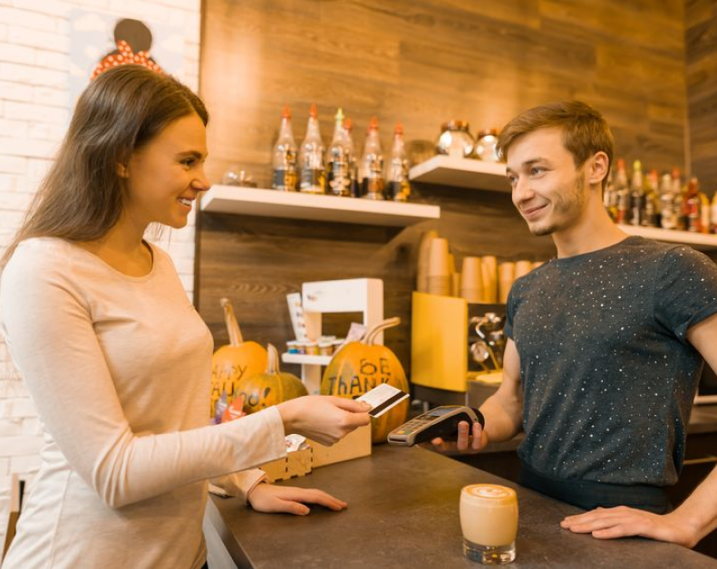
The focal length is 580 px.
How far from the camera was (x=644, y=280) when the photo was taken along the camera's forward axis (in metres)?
1.20

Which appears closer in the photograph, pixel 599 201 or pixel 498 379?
pixel 599 201

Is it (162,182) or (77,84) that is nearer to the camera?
(162,182)

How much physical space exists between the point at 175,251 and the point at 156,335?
1.27 meters

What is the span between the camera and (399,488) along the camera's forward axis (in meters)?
1.19

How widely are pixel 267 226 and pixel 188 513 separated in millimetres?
1436

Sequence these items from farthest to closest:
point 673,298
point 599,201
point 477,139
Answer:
1. point 477,139
2. point 599,201
3. point 673,298

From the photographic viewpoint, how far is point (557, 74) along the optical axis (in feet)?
9.30

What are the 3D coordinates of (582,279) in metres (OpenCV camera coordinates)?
(0.50, -0.01, 1.31)

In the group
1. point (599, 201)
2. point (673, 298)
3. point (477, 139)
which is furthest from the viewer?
point (477, 139)

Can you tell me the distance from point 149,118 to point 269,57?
1.51m

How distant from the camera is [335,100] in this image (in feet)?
7.80

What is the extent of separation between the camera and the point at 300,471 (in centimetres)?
128

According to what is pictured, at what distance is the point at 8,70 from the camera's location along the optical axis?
1927 mm

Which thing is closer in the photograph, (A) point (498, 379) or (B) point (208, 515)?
(B) point (208, 515)

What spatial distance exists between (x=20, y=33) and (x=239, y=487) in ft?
5.70

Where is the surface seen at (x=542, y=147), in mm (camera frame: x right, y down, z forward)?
(427, -319, 1354)

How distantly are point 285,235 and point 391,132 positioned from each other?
0.65 metres

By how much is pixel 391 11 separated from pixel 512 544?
227cm

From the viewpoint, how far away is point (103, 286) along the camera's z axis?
0.86m

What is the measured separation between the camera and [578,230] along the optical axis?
1.36m

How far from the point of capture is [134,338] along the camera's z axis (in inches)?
33.6

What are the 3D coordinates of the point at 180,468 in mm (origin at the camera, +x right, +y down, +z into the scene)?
(-245, 254, 803)
